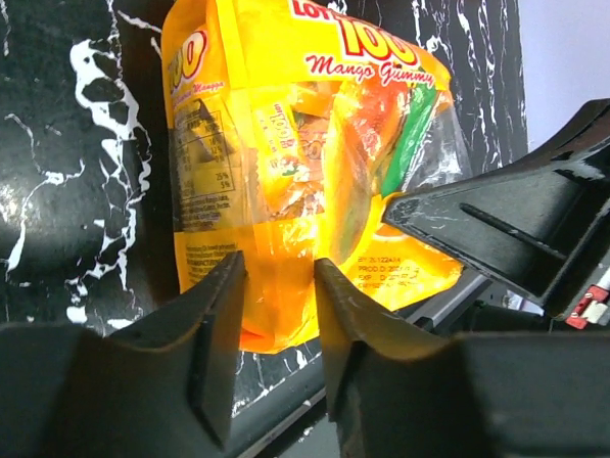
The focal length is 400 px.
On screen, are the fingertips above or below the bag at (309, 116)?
Below.
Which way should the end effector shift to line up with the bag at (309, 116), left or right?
right
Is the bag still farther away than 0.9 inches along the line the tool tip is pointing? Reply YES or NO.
YES.
